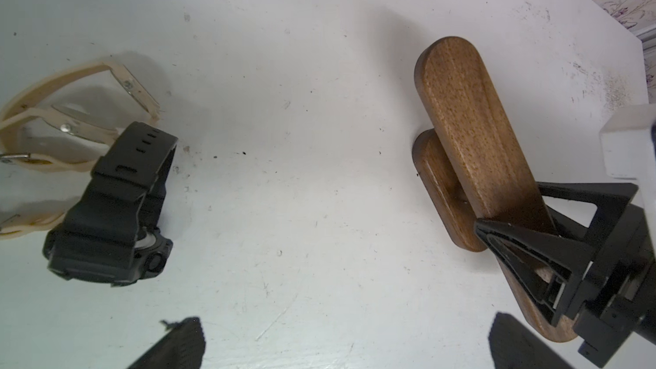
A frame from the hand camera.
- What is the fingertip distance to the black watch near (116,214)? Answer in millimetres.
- 114 mm
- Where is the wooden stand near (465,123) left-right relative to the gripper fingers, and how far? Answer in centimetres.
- right 8.8 cm
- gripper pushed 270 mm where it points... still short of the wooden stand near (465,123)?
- no
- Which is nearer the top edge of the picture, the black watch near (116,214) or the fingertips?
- the black watch near (116,214)
